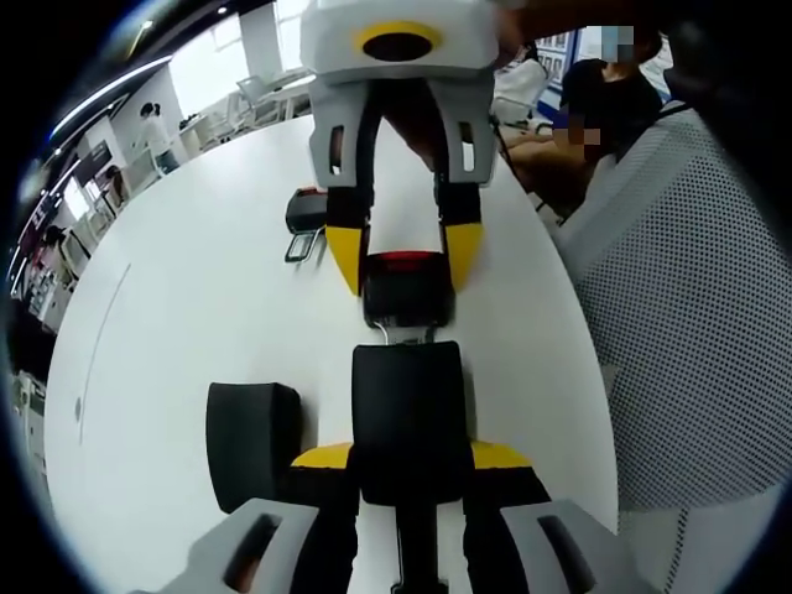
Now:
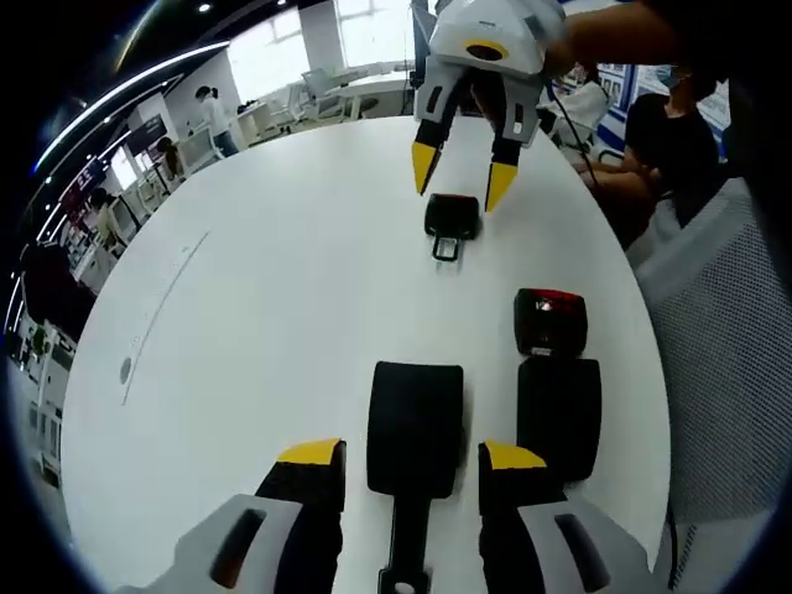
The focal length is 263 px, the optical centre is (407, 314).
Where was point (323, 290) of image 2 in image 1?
[201, 301]
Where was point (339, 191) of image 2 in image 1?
[232, 197]
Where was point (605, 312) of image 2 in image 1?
[513, 279]
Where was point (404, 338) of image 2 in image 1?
[260, 341]
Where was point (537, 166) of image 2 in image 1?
hidden
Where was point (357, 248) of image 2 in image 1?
[233, 252]
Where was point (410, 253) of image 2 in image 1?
[279, 248]
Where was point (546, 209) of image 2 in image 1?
hidden
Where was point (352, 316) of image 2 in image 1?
[220, 323]
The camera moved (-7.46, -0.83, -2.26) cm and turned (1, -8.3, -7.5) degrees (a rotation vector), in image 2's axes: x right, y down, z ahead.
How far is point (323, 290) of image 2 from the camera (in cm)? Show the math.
In image 1: (201, 301)
Lens distortion: too large to triangulate
Depth by eye ~ 22.4 cm
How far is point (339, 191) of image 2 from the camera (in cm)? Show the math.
In image 1: (232, 197)
Lens distortion: too large to triangulate
Depth by eye ~ 31.4 cm
